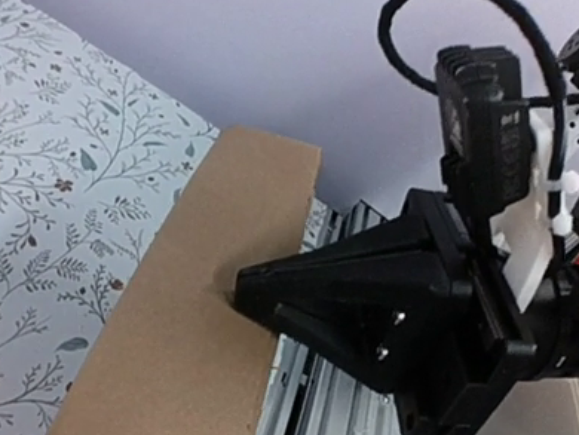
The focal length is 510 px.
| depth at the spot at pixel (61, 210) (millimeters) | 420 |
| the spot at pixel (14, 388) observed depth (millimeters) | 289 |
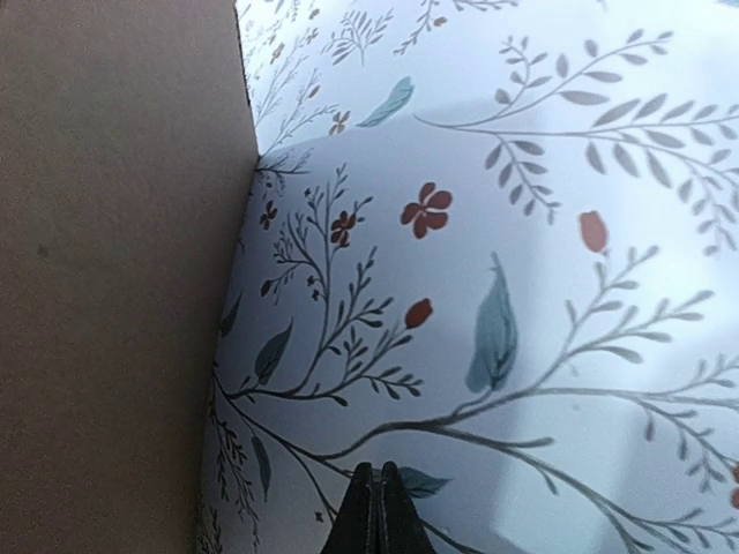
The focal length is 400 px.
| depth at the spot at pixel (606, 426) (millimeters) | 63 |
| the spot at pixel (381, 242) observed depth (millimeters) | 119 |
